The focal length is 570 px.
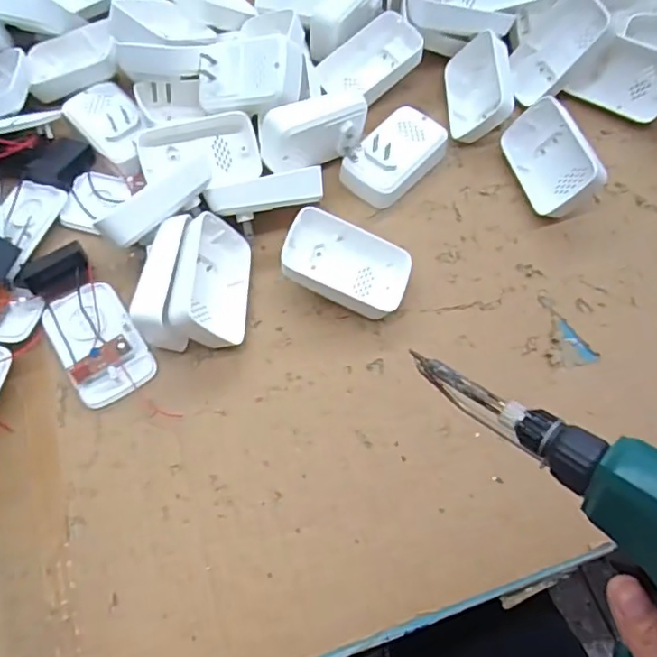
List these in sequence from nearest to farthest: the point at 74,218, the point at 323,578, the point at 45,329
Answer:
the point at 323,578 < the point at 45,329 < the point at 74,218

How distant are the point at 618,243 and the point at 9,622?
51.6cm

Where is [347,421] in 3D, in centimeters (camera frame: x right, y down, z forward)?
(1.3, 6.7, 41.0)

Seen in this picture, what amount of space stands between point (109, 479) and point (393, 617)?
20.9 cm

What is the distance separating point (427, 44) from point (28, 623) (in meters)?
0.56

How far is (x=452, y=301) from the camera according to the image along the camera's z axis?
1.475ft

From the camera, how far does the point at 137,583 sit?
0.36 m

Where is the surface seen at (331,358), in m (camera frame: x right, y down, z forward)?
(0.002, 0.023, 0.431)

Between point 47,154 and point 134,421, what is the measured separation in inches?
9.98

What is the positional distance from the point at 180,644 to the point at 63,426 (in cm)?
17.0

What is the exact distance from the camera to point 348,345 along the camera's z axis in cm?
43.6

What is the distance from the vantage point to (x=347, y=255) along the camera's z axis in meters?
0.45

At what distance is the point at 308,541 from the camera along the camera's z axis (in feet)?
1.23

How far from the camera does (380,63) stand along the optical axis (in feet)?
1.79

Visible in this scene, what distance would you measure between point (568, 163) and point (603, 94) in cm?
11.9

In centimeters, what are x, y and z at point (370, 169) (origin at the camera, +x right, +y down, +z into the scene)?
(3.6, -13.5, 48.3)

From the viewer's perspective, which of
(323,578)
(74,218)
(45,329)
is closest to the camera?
(323,578)

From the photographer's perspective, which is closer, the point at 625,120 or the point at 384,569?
the point at 384,569

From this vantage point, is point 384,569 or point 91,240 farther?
point 91,240

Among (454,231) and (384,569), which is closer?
(384,569)

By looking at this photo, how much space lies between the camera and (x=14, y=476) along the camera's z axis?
0.39 metres

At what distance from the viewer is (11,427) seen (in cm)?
40.6

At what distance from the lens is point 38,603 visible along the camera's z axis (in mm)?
358
